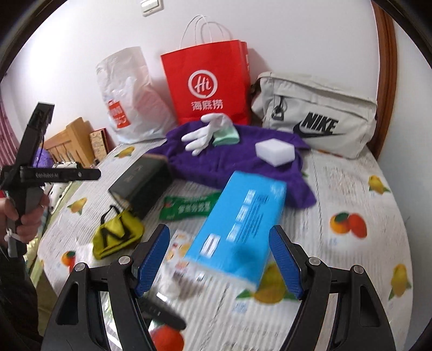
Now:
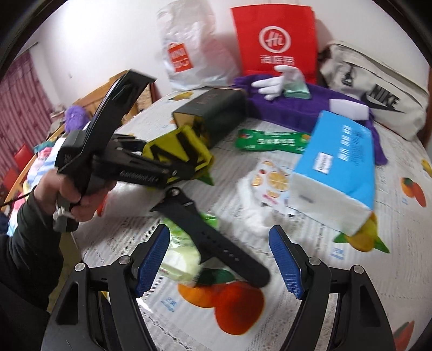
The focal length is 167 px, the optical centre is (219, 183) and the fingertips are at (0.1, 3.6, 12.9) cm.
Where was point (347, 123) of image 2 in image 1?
[254, 185]
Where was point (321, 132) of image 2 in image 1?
[222, 204]
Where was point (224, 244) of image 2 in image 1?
[149, 303]
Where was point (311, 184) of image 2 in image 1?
[198, 265]
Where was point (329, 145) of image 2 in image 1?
[223, 223]
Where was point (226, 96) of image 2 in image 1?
[148, 170]
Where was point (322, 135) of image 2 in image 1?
[222, 208]
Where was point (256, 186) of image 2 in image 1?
[169, 260]
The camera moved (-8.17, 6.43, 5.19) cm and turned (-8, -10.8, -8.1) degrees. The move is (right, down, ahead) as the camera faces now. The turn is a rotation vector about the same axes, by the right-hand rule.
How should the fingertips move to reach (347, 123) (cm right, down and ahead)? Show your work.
In image 1: (254, 185)
Lens distortion: too large to triangulate
Depth ~ 16.6 cm
Right of the camera ~ 17.4 cm
Down from the camera ~ -8.2 cm
From the fingertips = (right, down, depth) - fingertips = (17.4, -8.2, 16.6) - (0.1, 3.6, 12.9) = (17.3, -11.8, 3.7) cm
Between the fingers? no
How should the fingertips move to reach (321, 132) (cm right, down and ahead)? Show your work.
In image 1: (222, 204)
Lens distortion: too large to triangulate
Depth ~ 16.6 cm
Right of the camera ~ 12.2 cm
Down from the camera ~ -6.2 cm
From the fingertips = (right, down, depth) - fingertips = (12.2, -6.2, 16.6) - (0.1, 3.6, 12.9) = (12.1, -9.8, 3.7) cm
Between the fingers? no
